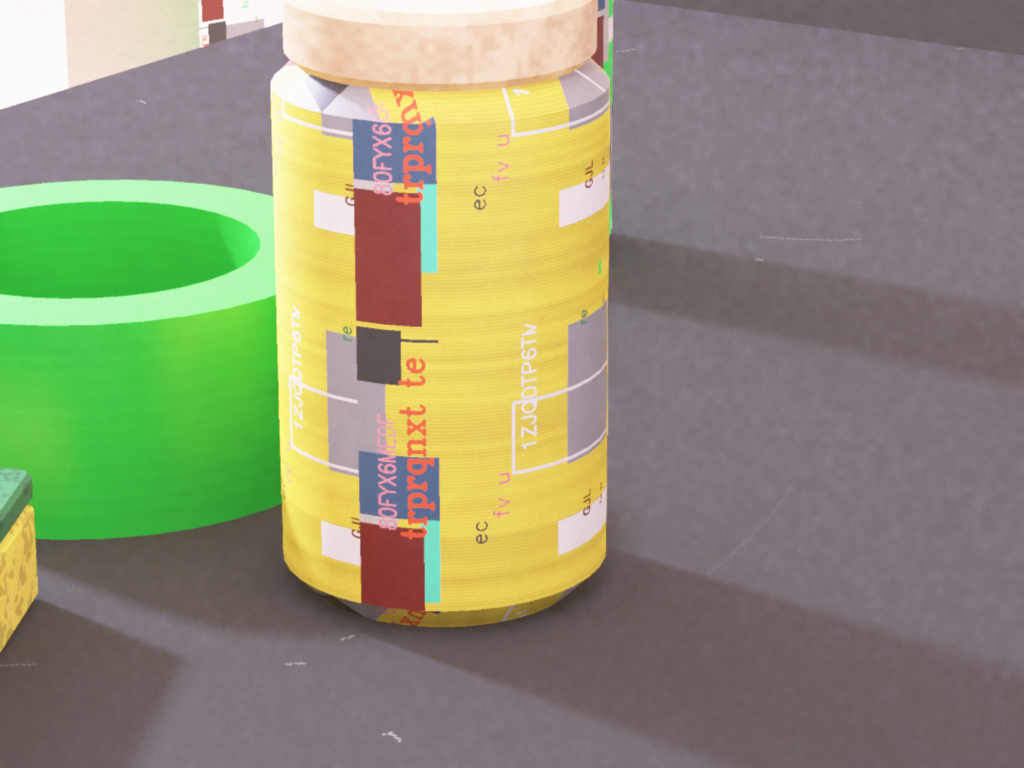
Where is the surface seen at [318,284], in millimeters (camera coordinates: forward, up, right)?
(628, 19, -37)

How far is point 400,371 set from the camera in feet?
2.049

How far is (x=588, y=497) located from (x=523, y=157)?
0.250ft

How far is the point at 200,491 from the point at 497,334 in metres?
0.102

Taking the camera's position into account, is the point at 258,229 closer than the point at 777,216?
Yes

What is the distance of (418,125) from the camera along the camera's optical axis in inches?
23.93

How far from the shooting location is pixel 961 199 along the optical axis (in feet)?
3.084

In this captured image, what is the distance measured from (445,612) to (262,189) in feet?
1.092

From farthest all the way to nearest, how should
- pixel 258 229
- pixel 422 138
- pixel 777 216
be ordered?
pixel 777 216
pixel 258 229
pixel 422 138

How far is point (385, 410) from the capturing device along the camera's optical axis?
628 millimetres

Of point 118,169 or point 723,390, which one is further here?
point 118,169

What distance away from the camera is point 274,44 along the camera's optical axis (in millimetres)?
1126

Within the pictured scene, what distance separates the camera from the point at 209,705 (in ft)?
2.010

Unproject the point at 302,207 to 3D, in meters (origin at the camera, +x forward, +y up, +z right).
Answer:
(0.626, 0.034, -0.040)

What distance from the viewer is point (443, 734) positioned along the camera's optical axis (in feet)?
1.971

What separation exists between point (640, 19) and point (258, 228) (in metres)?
0.442

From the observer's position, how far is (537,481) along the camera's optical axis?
637 millimetres
